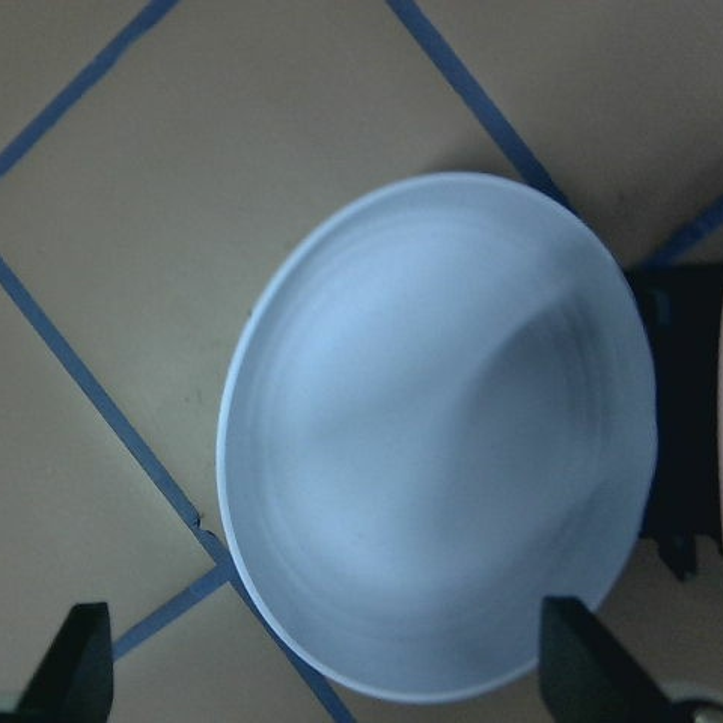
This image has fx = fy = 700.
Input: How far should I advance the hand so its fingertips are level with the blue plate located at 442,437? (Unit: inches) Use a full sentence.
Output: In the pointing direction, the distance still to close between the jaws and the blue plate located at 442,437 is 6.3in.
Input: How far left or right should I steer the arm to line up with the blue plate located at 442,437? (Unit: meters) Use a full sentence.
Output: Compared with the fingertips, the blue plate located at 442,437 sits off to the side by 0.066m to the right.
